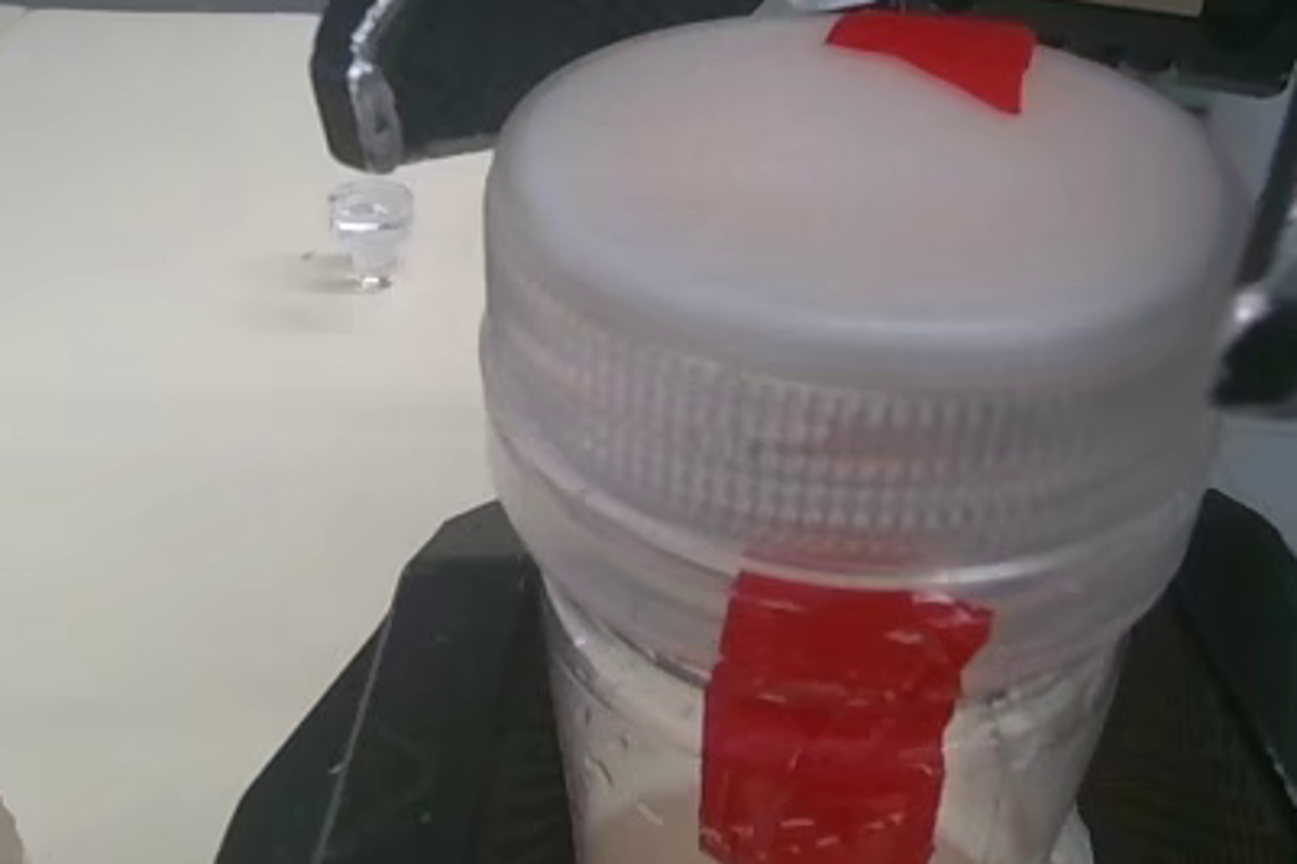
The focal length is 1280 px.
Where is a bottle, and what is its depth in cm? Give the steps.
Pixel: (836, 205)
Edge pixels: (548, 587), (1159, 587)
Apparent size = 1159 - 548 = 611 px
Real size ≈ 2.9 cm
Distance = focal length × real size / apparent size = 1280 × 2.9 / 611 = 6.1 cm
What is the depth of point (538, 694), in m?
0.07
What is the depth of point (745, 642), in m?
0.06
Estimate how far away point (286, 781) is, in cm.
6.2
